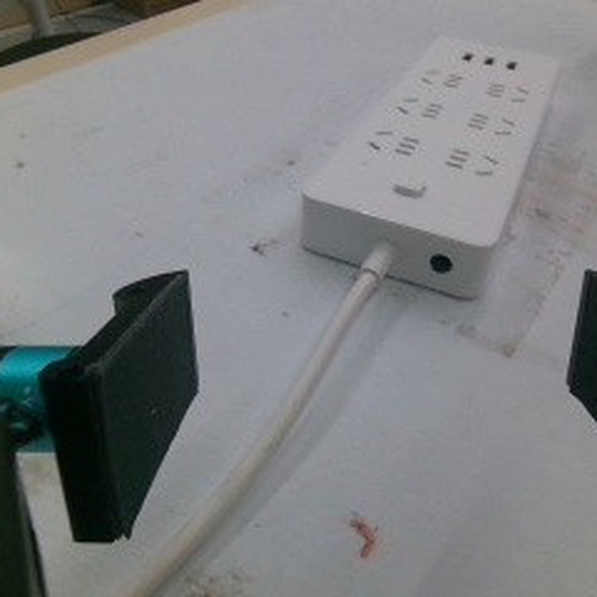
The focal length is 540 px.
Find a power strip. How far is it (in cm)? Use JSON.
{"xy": [414, 187], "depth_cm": 23.4}
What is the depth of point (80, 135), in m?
0.32
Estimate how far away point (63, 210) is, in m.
0.27
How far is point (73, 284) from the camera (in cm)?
23.2
